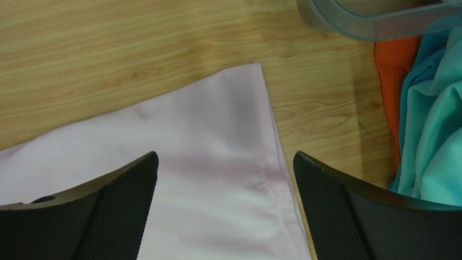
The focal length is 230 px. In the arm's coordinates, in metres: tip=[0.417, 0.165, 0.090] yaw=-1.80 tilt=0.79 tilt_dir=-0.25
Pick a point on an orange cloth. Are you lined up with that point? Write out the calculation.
Orange cloth: at (395, 51)
Where the gripper would land if lowered vertically: (226, 140)
Gap right in the image ≈ 0.145 m
Gap up in the image ≈ 0.078 m
Image right, in the arm's axes = (cos(yaw), sin(yaw)) = (cos(-1.80), sin(-1.80)) = (-0.227, -0.974)
Image up, in the arm's axes = (-sin(yaw), cos(yaw)) = (0.974, -0.227)
Move = gap right × image right + gap up × image up = 0.145 × (-0.227, -0.974) + 0.078 × (0.974, -0.227) = (0.043, -0.159) m
Target = tip + move = (0.417, 0.165) + (0.043, -0.159) = (0.460, 0.006) m
Distance to move = √(0.043² + (-0.159)²) = 0.165 m
Lined up (within 0.02 m)? 0.165 ≥ 0.02, so no
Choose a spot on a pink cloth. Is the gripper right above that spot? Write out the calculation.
Pink cloth: at (223, 217)
Where the gripper would land if lowered vertically: (226, 140)
Gap right in the image ≈ -0.003 m
Gap up in the image ≈ -0.077 m
Image right, in the arm's axes = (cos(yaw), sin(yaw)) = (cos(-1.80), sin(-1.80)) = (-0.227, -0.974)
Image up, in the arm's axes = (-sin(yaw), cos(yaw)) = (0.974, -0.227)
Move = gap right × image right + gap up × image up = -0.003 × (-0.227, -0.974) + (-0.077) × (0.974, -0.227) = (-0.074, 0.020) m
Target = tip + move = (0.417, 0.165) + (-0.074, 0.020) = (0.343, 0.185) m
Distance to move = √((-0.074)² + 0.020²) = 0.077 m
Lined up (within 0.02 m)? 0.077 ≥ 0.02, so no
